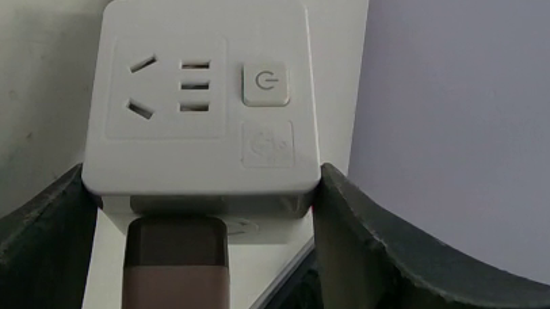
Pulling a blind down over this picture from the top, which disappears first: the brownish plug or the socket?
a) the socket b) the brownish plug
a
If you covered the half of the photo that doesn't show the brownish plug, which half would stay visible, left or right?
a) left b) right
a
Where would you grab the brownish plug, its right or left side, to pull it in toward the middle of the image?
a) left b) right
b
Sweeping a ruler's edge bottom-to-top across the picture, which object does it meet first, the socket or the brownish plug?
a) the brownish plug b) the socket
a
